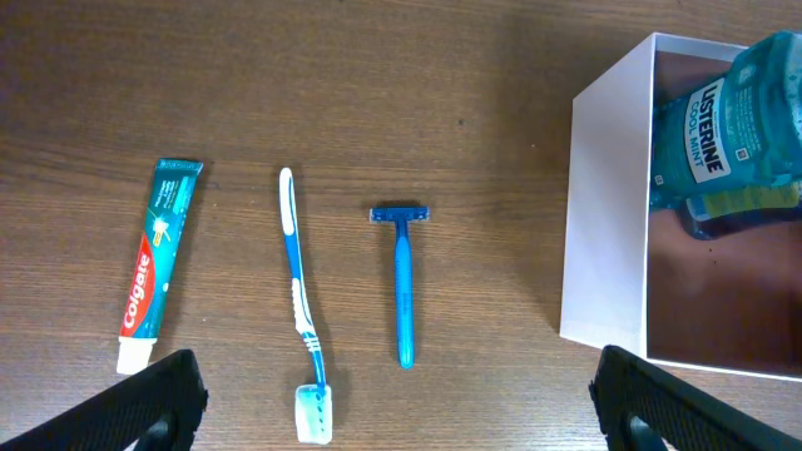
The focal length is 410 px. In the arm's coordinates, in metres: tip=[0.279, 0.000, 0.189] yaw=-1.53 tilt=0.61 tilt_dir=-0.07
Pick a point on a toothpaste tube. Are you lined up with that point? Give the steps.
Toothpaste tube: at (177, 173)
Going straight down, the gripper lands at: (377, 315)
Gap right in the image ≈ -0.142 m
Gap up in the image ≈ 0.097 m
Image right, in the arm's axes = (cos(yaw), sin(yaw)) = (cos(-1.53), sin(-1.53)) = (0.041, -0.999)
Image up, in the arm's axes = (-sin(yaw), cos(yaw)) = (0.999, 0.041)
Move = gap right × image right + gap up × image up = -0.142 × (0.041, -0.999) + 0.097 × (0.999, 0.041) = (0.091, 0.146) m
Target = tip + move = (0.279, 0.000) + (0.091, 0.146) = (0.370, 0.146) m
Length of the move = √(0.091² + 0.146²) = 0.172 m
Lined up (within 0.02 m)? 0.172 ≥ 0.02, so no
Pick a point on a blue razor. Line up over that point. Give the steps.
Blue razor: at (399, 214)
Going straight down, the gripper lands at: (377, 315)
Gap right in the image ≈ 0.014 m
Gap up in the image ≈ 0.071 m
Image right, in the arm's axes = (cos(yaw), sin(yaw)) = (cos(-1.53), sin(-1.53)) = (0.041, -0.999)
Image up, in the arm's axes = (-sin(yaw), cos(yaw)) = (0.999, 0.041)
Move = gap right × image right + gap up × image up = 0.014 × (0.041, -0.999) + 0.071 × (0.999, 0.041) = (0.072, -0.011) m
Target = tip + move = (0.279, 0.000) + (0.072, -0.011) = (0.351, -0.011) m
Length of the move = √(0.072² + (-0.011)²) = 0.073 m
Already lined up (within 0.02 m)? 0.073 ≥ 0.02, so no
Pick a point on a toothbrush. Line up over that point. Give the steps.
Toothbrush: at (313, 395)
Going straight down, the gripper lands at: (377, 315)
Gap right in the image ≈ -0.041 m
Gap up in the image ≈ -0.052 m
Image right, in the arm's axes = (cos(yaw), sin(yaw)) = (cos(-1.53), sin(-1.53)) = (0.041, -0.999)
Image up, in the arm's axes = (-sin(yaw), cos(yaw)) = (0.999, 0.041)
Move = gap right × image right + gap up × image up = -0.041 × (0.041, -0.999) + (-0.052) × (0.999, 0.041) = (-0.054, 0.039) m
Target = tip + move = (0.279, 0.000) + (-0.054, 0.039) = (0.225, 0.039) m
Length of the move = √((-0.054)² + 0.039²) = 0.067 m
Already lined up (within 0.02 m)? 0.067 ≥ 0.02, so no
